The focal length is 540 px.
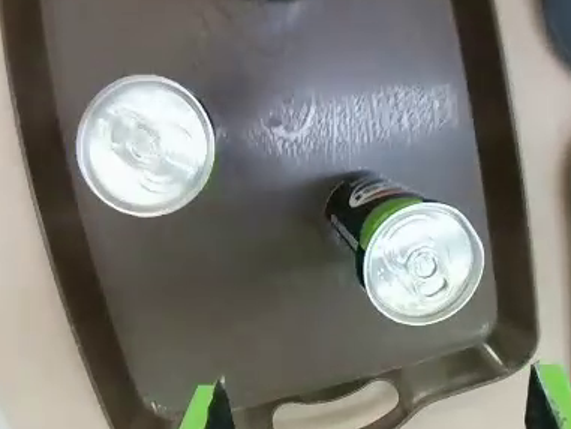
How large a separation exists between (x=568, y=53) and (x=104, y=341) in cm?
35.6

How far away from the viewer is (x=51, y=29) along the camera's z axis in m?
0.291

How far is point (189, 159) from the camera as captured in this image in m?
0.199

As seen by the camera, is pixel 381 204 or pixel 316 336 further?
pixel 316 336

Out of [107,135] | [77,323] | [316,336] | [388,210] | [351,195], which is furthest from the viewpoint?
[316,336]

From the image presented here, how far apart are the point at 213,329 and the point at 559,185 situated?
254 millimetres

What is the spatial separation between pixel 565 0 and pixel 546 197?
13.9cm

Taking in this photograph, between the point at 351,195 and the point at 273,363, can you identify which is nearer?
the point at 351,195

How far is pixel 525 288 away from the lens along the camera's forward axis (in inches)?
12.98

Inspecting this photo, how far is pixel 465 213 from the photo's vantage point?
335 mm

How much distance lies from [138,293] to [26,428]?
142mm

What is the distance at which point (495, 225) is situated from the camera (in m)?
0.335

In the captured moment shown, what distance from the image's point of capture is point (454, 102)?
321 mm

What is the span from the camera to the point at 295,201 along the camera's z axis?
0.323 meters

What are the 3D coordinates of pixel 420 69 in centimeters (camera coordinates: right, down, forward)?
(8.1, -9.0, 31.6)

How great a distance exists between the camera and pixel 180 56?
0.302 meters

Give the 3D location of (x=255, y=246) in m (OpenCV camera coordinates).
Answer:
(-0.018, 0.019, 0.326)

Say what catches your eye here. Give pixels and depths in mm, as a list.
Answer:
- cans (146, 144): 198 mm
- brown tray (325, 96): 314 mm
